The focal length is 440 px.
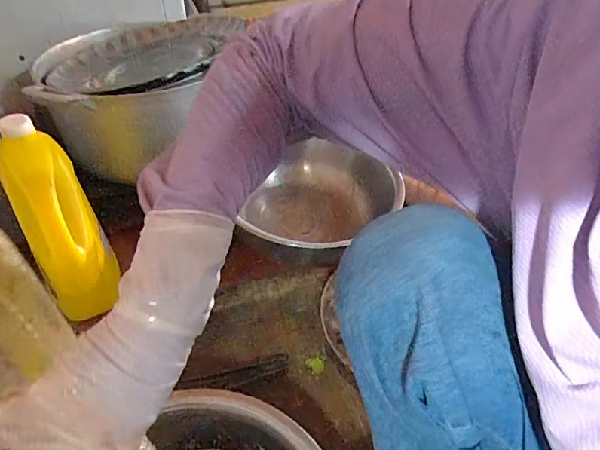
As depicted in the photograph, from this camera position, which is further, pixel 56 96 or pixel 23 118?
pixel 56 96

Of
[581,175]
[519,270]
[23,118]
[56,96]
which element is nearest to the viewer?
[581,175]

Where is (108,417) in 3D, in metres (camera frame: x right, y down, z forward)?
(-0.121, 0.121, 0.279)

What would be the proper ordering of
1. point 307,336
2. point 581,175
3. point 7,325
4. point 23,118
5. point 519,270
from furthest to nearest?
point 307,336
point 23,118
point 7,325
point 519,270
point 581,175

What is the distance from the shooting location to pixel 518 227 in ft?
0.84

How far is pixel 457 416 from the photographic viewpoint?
0.28 m

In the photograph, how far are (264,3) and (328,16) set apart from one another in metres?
1.40

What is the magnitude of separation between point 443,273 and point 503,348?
0.218ft

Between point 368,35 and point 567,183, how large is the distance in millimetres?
151

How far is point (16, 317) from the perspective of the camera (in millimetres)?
287

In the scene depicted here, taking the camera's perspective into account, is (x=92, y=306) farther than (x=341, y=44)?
Yes

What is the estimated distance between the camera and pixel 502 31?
0.23 meters

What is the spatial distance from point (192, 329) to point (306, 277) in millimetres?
537

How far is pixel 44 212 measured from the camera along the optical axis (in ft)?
2.08

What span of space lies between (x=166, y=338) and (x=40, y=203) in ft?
1.48

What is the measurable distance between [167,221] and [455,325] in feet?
0.65

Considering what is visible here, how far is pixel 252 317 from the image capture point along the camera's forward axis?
0.80 meters

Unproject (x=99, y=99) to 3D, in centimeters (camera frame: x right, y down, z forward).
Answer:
(-32.8, -20.5, 71.8)

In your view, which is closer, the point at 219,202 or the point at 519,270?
the point at 519,270

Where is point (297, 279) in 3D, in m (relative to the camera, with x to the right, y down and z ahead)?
(-0.005, 0.102, 0.832)

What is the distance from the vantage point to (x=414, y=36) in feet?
0.91

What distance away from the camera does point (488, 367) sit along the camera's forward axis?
0.924ft

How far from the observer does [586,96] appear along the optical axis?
204mm
